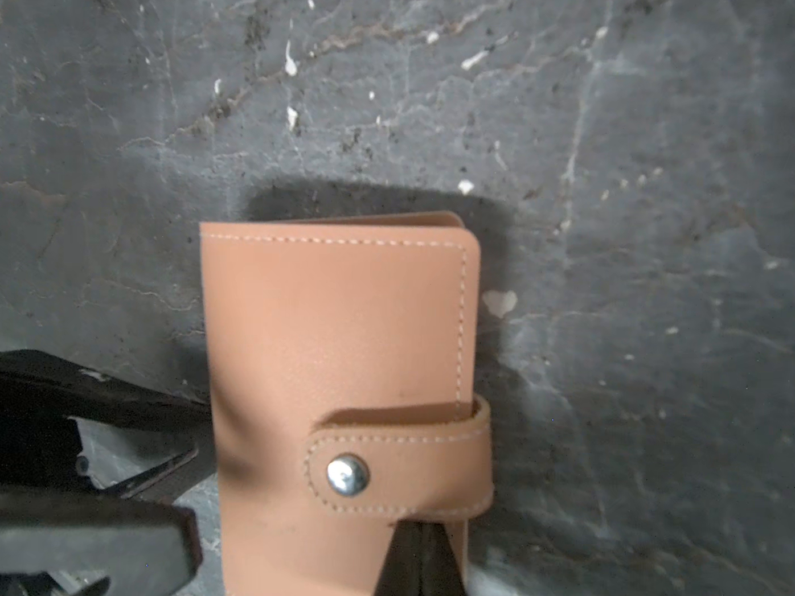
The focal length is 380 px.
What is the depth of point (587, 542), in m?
0.092
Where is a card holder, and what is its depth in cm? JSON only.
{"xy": [340, 303], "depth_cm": 8.6}
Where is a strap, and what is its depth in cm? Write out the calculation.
Pixel: (428, 462)
Edge pixels: (308, 487), (491, 453)
Apparent size = √((491 − 308)² + (487 − 453)²) = 186 px
Real size ≈ 4.4 cm
Distance from the camera = focal length × real size ÷ apparent size = 380 × 4.4 ÷ 186 = 9.0 cm
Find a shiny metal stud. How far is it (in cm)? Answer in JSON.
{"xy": [348, 472], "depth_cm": 8.6}
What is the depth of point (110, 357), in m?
0.160
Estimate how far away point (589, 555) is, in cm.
9.2
